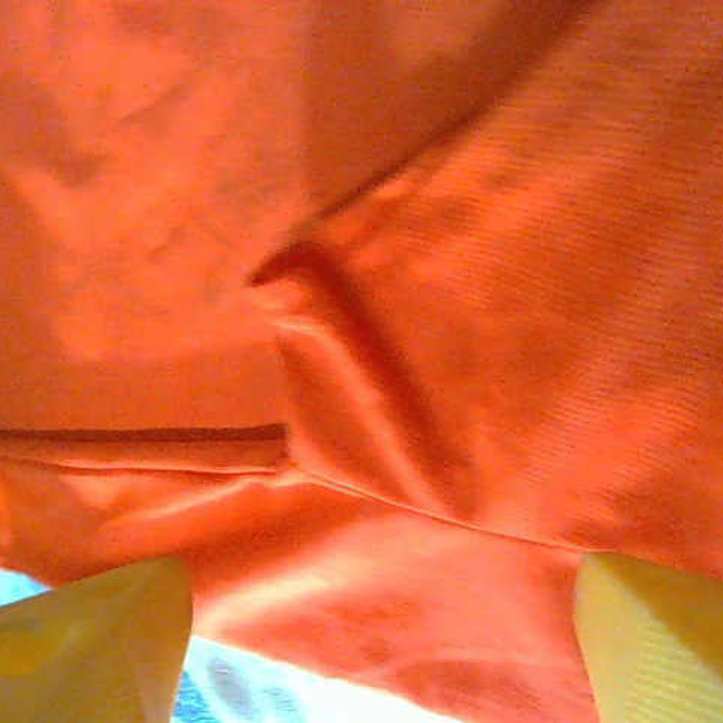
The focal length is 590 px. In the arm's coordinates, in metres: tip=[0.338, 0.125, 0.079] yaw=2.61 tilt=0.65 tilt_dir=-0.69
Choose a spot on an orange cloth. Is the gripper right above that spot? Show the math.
Orange cloth: at (564, 342)
Where the gripper would land: (541, 433)
Error right in the image: about 0.004 m
Error up in the image: about 0.024 m
Image right, in the arm's axes = (cos(yaw), sin(yaw)) = (cos(2.61), sin(2.61)) = (-0.862, 0.507)
Image up, in the arm's axes = (-sin(yaw), cos(yaw)) = (-0.507, -0.862)
Move = error right * image right + error up * image up = 0.004 * (-0.862, 0.507) + 0.024 * (-0.507, -0.862) = (-0.016, -0.019) m
Target = tip + move = (0.338, 0.125) + (-0.016, -0.019) = (0.322, 0.106) m
Length of the move = sqrt((-0.016)^2 + (-0.019)^2) = 0.025 m
Lined up (within 0.02 m)? 0.025 >= 0.02, so no
